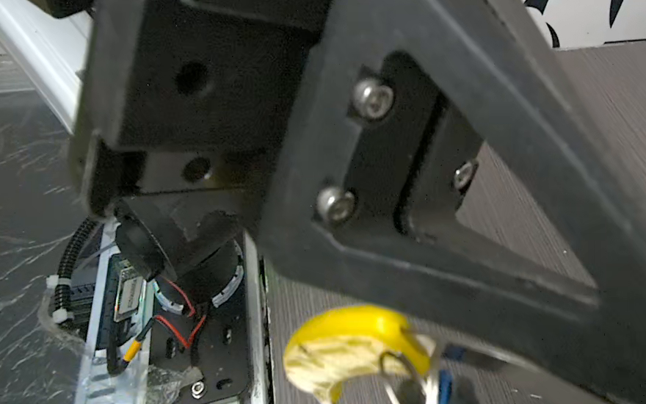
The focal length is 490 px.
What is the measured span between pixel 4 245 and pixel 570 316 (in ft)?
1.703

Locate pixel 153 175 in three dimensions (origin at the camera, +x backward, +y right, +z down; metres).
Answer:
(-0.105, -0.031, -0.006)

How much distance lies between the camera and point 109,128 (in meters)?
0.092

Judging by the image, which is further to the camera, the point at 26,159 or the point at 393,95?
the point at 26,159

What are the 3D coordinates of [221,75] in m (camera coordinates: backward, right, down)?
(-0.093, -0.017, -0.022)

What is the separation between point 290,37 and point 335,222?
0.111ft

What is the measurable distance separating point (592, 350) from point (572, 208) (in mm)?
20

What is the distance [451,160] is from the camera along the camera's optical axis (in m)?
0.104

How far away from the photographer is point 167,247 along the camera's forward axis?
13.68 inches

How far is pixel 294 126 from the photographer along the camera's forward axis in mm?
98

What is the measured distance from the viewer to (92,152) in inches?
3.85

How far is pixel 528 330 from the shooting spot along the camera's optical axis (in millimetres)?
76

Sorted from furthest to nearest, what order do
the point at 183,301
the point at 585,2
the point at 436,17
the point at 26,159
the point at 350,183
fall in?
1. the point at 585,2
2. the point at 26,159
3. the point at 183,301
4. the point at 350,183
5. the point at 436,17

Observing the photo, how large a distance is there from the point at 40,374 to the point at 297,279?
0.393 m

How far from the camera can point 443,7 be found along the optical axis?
2.89 inches

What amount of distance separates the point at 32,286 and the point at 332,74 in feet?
1.492

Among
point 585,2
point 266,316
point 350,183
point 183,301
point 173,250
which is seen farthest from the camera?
point 585,2

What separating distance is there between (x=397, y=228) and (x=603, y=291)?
0.162 feet

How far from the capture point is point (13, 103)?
59.3 centimetres

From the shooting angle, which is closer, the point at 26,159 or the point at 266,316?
the point at 266,316

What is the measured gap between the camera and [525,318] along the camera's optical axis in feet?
0.250

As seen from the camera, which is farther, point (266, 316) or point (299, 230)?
point (266, 316)

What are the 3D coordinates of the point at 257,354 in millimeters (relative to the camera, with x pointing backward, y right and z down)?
(-433, -45, 109)
